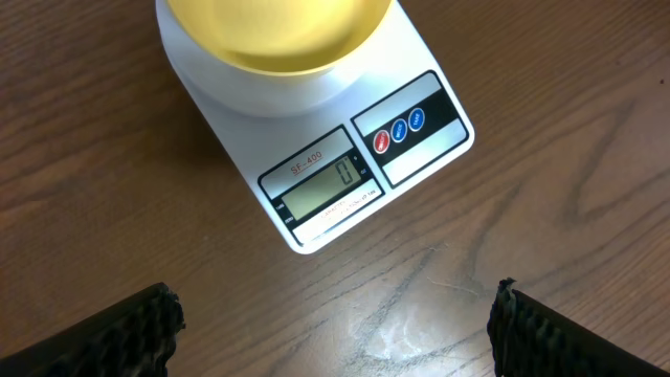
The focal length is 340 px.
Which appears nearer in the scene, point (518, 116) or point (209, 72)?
point (209, 72)

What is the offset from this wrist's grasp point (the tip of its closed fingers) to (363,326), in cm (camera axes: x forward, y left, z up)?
(14.8, -2.0, -6.5)

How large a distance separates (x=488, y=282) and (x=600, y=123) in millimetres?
153

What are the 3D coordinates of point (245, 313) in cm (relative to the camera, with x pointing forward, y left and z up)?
(23.7, 6.5, -8.7)

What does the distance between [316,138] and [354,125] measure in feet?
0.088

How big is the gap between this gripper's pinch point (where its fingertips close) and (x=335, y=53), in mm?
138

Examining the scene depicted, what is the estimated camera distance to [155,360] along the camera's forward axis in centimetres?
9.0

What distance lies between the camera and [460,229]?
252 mm

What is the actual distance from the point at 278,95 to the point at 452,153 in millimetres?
124

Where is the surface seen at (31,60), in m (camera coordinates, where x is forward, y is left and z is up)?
(0.232, 0.211, 0.088)

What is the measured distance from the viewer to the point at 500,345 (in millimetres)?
97

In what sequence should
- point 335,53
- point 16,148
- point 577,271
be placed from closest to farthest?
1. point 335,53
2. point 16,148
3. point 577,271

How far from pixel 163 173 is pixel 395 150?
161mm

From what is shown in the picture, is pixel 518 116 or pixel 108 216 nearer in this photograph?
pixel 108 216

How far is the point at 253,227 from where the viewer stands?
0.786ft

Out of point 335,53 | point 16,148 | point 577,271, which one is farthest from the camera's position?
point 577,271

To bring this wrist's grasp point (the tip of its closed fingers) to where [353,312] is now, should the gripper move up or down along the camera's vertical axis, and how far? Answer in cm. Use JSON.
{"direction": "down", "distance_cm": 5.5}

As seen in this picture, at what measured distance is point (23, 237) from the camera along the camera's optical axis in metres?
0.227

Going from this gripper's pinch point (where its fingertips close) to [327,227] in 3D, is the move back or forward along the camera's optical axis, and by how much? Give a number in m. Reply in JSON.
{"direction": "forward", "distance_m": 0.132}

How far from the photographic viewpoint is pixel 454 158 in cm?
25.3

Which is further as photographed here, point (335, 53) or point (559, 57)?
point (559, 57)

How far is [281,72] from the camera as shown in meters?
0.162

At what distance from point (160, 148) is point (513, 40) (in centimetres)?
27.4

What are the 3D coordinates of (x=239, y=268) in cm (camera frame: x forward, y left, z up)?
(23.8, 6.9, -5.6)

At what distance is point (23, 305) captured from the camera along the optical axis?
226 millimetres

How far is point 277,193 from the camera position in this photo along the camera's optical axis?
221mm

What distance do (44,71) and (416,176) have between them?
266mm
